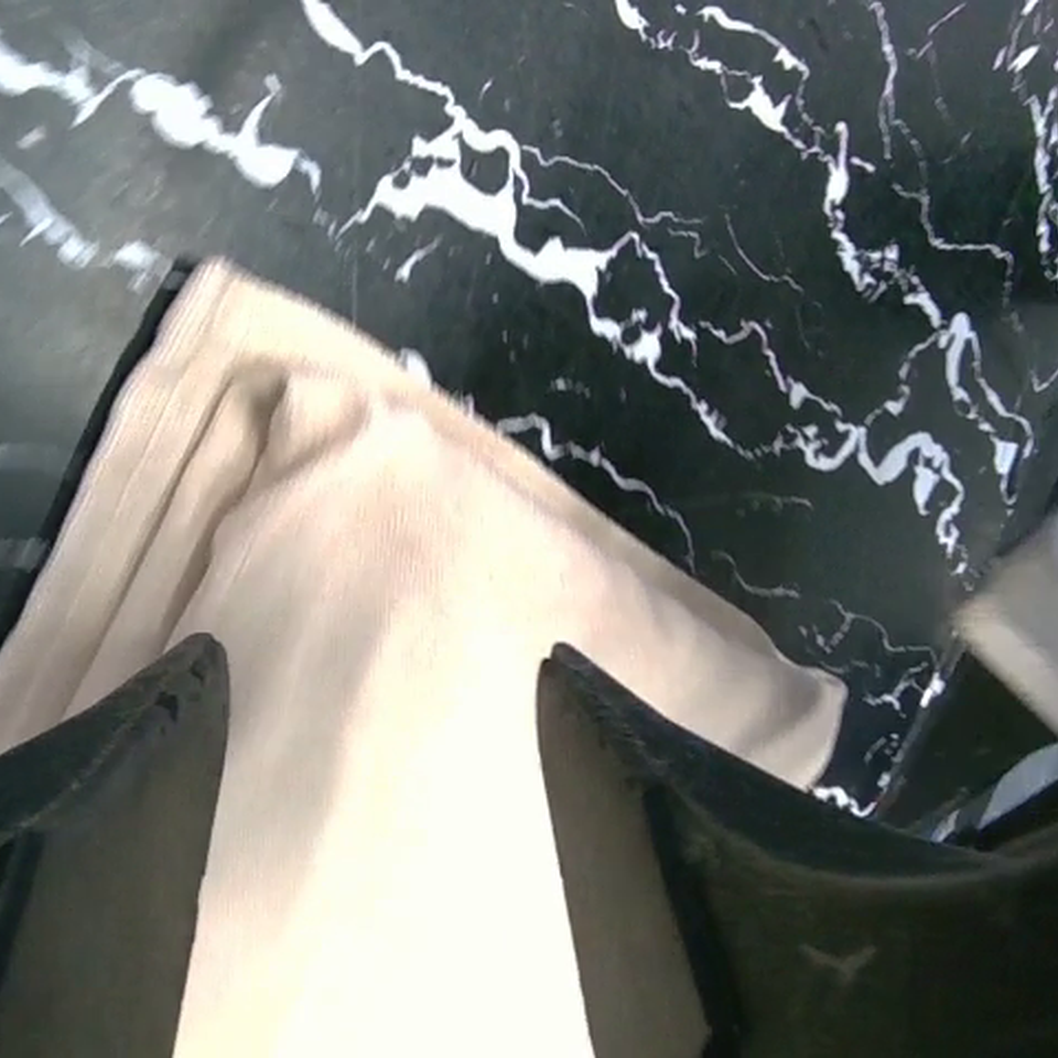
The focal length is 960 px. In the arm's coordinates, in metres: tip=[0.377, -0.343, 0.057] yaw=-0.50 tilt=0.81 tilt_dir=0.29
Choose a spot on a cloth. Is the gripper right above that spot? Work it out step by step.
Cloth: pixel (316, 519)
Spot straight below the gripper: (263, 582)
Offset right in the image ≈ 0.011 m
Offset up in the image ≈ 0.011 m
Image right, in the arm's axes = (cos(yaw), sin(yaw)) = (cos(-0.50), sin(-0.50)) = (0.878, -0.479)
Image up, in the arm's axes = (-sin(yaw), cos(yaw)) = (0.479, 0.878)
Move = offset right · image right + offset up · image up = 0.011 · (0.878, -0.479) + 0.011 · (0.479, 0.878) = (0.015, 0.004) m
Target = tip + move = (0.377, -0.343) + (0.015, 0.004) = (0.392, -0.339) m
Length of the move = √(0.015² + 0.004²) = 0.016 m
Lined up (within 0.02 m)? 0.016 < 0.02, so yes
